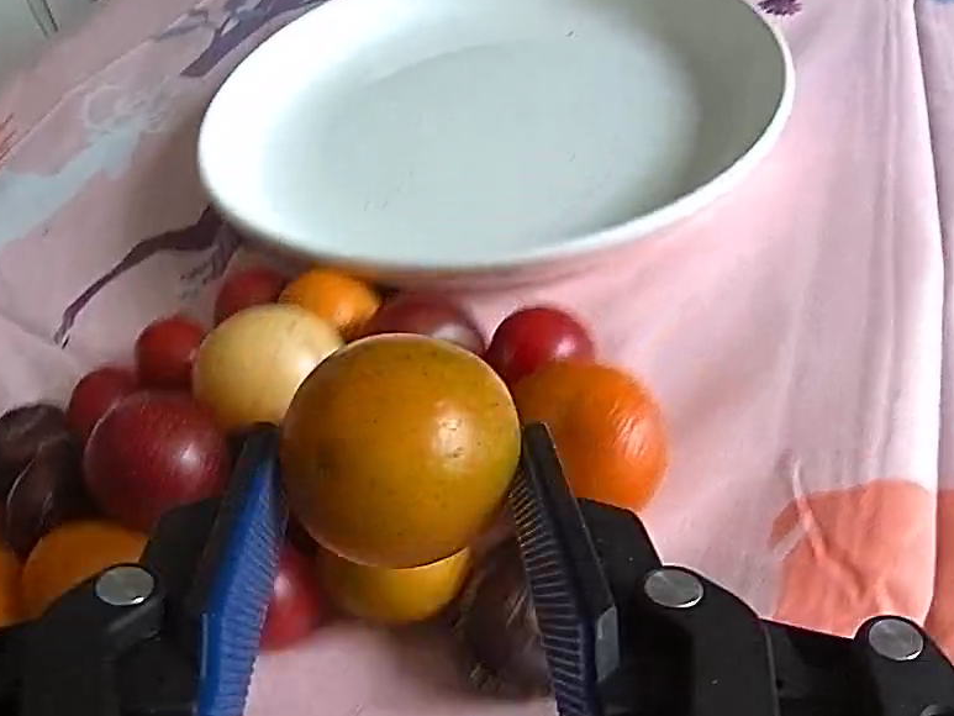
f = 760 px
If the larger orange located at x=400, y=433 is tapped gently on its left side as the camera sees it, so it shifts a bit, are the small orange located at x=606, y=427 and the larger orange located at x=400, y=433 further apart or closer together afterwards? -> Closer together.
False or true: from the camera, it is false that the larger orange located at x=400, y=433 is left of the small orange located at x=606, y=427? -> False.
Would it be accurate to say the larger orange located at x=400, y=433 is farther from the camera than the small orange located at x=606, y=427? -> No.
